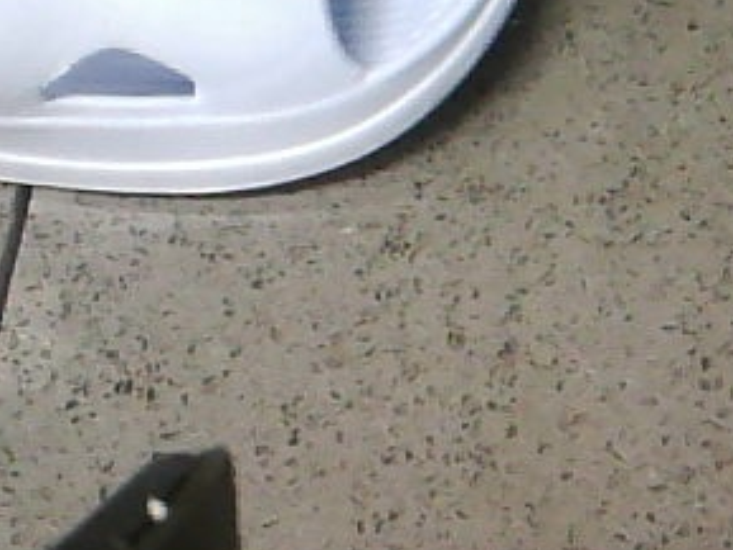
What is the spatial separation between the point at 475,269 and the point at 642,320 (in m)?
0.038

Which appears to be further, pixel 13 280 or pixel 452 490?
pixel 13 280

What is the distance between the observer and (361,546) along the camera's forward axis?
0.248 m

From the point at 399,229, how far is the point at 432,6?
0.167 ft

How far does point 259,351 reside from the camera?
27.1cm

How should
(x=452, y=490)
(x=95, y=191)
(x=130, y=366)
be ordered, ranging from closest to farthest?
(x=452, y=490) < (x=130, y=366) < (x=95, y=191)

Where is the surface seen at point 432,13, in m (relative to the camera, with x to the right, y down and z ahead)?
(0.015, -0.059, 0.278)

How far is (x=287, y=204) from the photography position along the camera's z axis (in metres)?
0.288

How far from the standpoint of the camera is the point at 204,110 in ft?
0.895

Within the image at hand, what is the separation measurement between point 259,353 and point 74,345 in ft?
0.130

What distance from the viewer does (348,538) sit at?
24.9cm

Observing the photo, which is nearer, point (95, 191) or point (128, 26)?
point (128, 26)

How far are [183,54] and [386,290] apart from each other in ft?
0.217

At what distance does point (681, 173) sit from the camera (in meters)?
0.279

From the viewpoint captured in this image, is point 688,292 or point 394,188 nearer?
point 688,292

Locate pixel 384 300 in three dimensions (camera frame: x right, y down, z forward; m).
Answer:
(0.004, 0.005, 0.273)

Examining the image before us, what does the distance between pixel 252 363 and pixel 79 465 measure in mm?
39

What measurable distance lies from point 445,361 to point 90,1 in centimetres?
10.5

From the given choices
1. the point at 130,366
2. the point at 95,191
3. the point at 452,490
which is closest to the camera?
the point at 452,490

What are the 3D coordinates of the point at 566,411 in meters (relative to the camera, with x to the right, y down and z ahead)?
(0.041, 0.028, 0.255)

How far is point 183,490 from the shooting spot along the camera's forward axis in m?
0.106

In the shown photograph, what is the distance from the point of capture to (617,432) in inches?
9.92

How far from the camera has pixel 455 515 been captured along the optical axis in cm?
24.8
